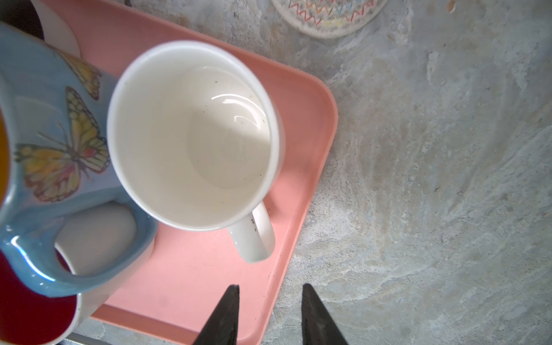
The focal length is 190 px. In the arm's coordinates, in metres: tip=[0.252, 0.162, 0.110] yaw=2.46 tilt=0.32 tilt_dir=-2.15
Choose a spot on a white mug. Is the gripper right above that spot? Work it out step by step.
White mug: at (39, 319)
Spot straight below the gripper: (267, 225)
Gap right in the picture ≈ -0.156 m
Gap up in the picture ≈ -0.040 m
Picture right, in the arm's axes = (cos(yaw), sin(yaw)) = (cos(2.46), sin(2.46)) = (-0.777, 0.630)
Picture up, in the arm's axes = (-sin(yaw), cos(yaw)) = (-0.630, -0.777)
Move = gap right × picture right + gap up × picture up = -0.156 × (-0.777, 0.630) + (-0.040) × (-0.630, -0.777) = (0.146, -0.067) m
Goal = tip + move = (0.252, 0.162) + (0.146, -0.067) = (0.398, 0.095) m
Distance to move = √(0.146² + (-0.067)²) = 0.161 m
Lined up (within 0.02 m)? 0.161 ≥ 0.02, so no
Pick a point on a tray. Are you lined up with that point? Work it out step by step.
Tray: at (164, 304)
Spot straight below the gripper: (267, 225)
Gap right in the picture ≈ -0.110 m
Gap up in the picture ≈ -0.084 m
Picture right, in the arm's axes = (cos(yaw), sin(yaw)) = (cos(2.46), sin(2.46)) = (-0.777, 0.630)
Picture up, in the arm's axes = (-sin(yaw), cos(yaw)) = (-0.630, -0.777)
Move = gap right × picture right + gap up × picture up = -0.110 × (-0.777, 0.630) + (-0.084) × (-0.630, -0.777) = (0.138, -0.004) m
Goal = tip + move = (0.252, 0.162) + (0.138, -0.004) = (0.390, 0.158) m
Distance to move = √(0.138² + (-0.004)²) = 0.138 m
Lined up (within 0.02 m)? 0.138 ≥ 0.02, so no
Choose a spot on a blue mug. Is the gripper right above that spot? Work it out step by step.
Blue mug: at (58, 177)
Spot straight below the gripper: (267, 225)
Gap right in the picture ≈ -0.084 m
Gap up in the picture ≈ 0.056 m
Picture right, in the arm's axes = (cos(yaw), sin(yaw)) = (cos(2.46), sin(2.46)) = (-0.777, 0.630)
Picture up, in the arm's axes = (-sin(yaw), cos(yaw)) = (-0.630, -0.777)
Move = gap right × picture right + gap up × picture up = -0.084 × (-0.777, 0.630) + 0.056 × (-0.630, -0.777) = (0.030, -0.096) m
Goal = tip + move = (0.252, 0.162) + (0.030, -0.096) = (0.282, 0.066) m
Distance to move = √(0.030² + (-0.096)²) = 0.101 m
Lined up (within 0.02 m)? 0.101 ≥ 0.02, so no
